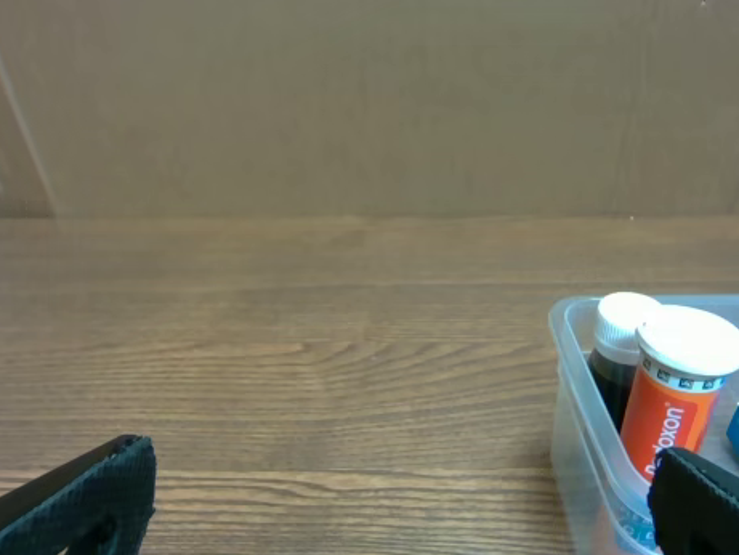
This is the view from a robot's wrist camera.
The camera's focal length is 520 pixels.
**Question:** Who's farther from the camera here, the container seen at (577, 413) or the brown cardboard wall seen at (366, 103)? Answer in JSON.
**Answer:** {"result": "brown cardboard wall"}

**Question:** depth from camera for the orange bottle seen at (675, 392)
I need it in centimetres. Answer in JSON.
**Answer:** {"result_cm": 16.5}

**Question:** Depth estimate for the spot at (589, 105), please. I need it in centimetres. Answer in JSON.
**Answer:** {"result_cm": 53.7}

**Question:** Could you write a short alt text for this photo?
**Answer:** A robot gripper over a wood-grain tabletop, with a clear plastic bin holding an orange tube and a dark bottle at the right.

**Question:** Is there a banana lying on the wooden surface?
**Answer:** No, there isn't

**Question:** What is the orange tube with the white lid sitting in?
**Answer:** A clear plastic bin

